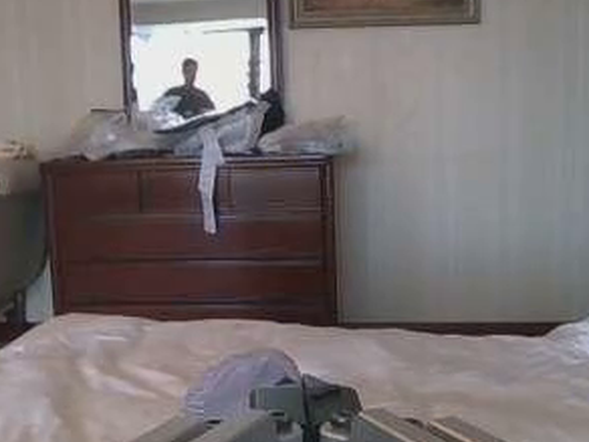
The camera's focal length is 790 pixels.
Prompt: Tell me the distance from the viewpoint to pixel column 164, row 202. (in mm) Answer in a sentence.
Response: The z-distance from the camera to pixel column 164, row 202 is 3112 millimetres.

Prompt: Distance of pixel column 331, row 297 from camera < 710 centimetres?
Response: yes

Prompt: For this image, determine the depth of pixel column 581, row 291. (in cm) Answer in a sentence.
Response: The z-distance from the camera to pixel column 581, row 291 is 351.4 centimetres.

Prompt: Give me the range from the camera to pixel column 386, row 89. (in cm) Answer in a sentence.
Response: Pixel column 386, row 89 has a depth from the camera of 346.7 centimetres.

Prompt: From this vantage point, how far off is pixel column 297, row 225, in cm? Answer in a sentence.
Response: Pixel column 297, row 225 appears at a camera distance of 308.1 centimetres.

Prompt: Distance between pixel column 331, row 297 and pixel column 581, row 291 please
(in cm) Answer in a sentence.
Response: The distance separating pixel column 331, row 297 and pixel column 581, row 291 is roughly 117.9 centimetres.

